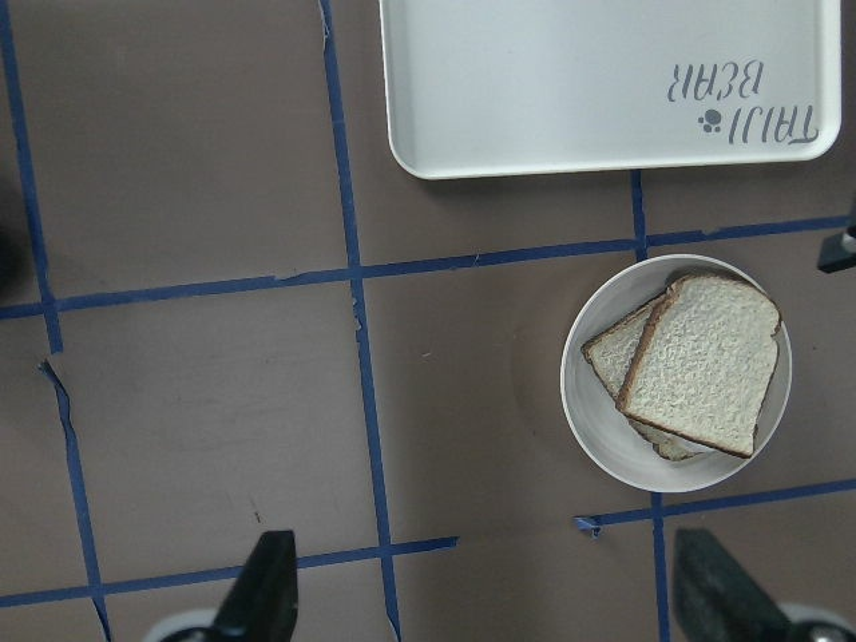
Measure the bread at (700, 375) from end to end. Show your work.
True size ≈ 13.8 cm
Edges: (681, 436), (732, 278)
Apparent size = √((732 − 681)² + (436 − 278)²) = 166 px
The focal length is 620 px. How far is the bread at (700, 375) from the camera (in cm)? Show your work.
Distance = focal length × true size ÷ apparent size = 620 × 13.8 ÷ 166 = 51.5 cm
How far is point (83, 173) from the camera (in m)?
0.483
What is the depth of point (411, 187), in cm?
50.5
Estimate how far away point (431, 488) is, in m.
0.530
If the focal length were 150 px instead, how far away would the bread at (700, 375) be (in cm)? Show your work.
Distance = focal length × true size ÷ apparent size = 150 × 13.8 ÷ 166 = 12.5 cm
